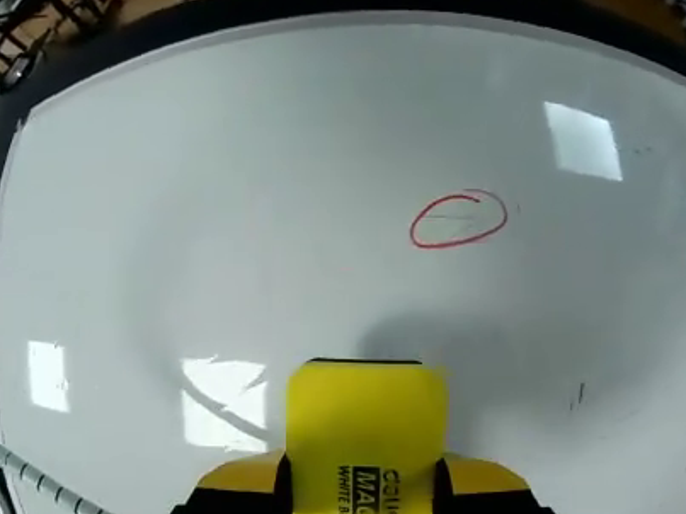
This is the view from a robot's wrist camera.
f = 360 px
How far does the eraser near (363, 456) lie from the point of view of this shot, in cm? 8.6 centimeters
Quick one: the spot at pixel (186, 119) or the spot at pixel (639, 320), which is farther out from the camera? the spot at pixel (186, 119)
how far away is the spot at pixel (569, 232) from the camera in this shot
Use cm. 16.2 centimeters
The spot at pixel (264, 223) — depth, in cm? 17.9 centimeters
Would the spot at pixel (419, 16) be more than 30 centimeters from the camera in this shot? no
